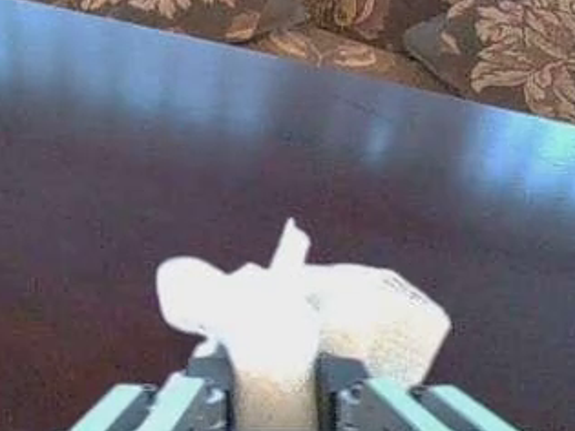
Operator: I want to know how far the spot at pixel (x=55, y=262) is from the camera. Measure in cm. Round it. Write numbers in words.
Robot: Twenty-four centimetres
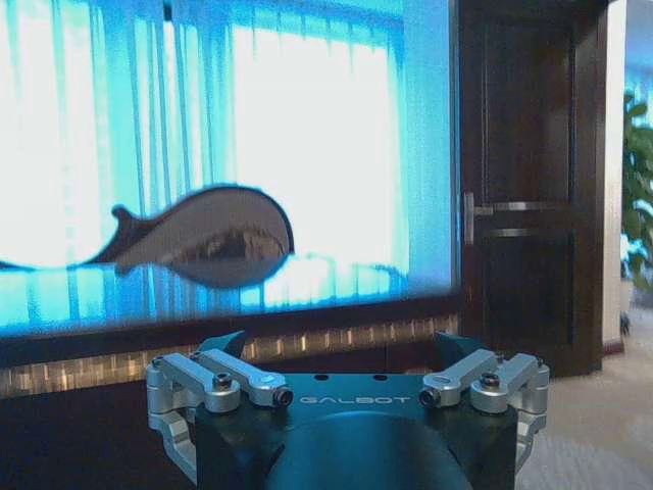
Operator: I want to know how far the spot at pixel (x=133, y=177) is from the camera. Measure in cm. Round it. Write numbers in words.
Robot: Two hundred twenty-five centimetres
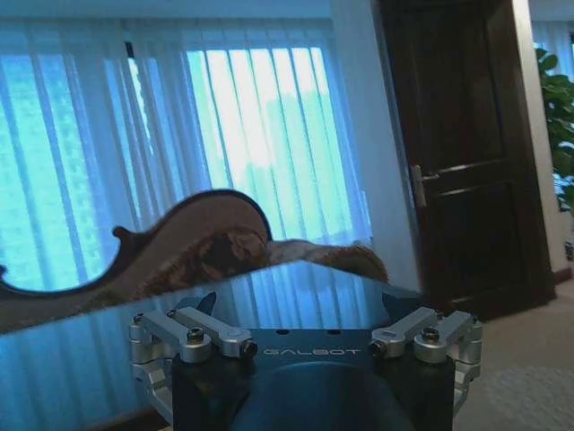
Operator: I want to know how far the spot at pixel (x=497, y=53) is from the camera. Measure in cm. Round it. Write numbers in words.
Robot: Two hundred four centimetres
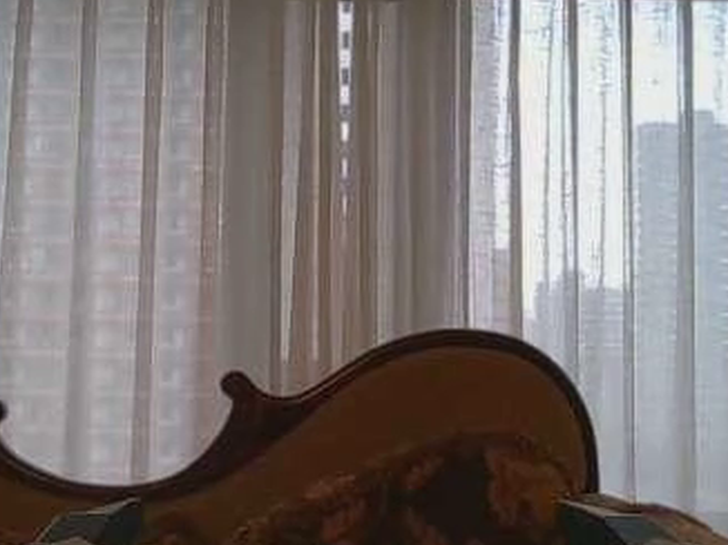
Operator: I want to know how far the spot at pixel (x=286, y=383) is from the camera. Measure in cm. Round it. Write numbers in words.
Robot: Two hundred fifty-two centimetres
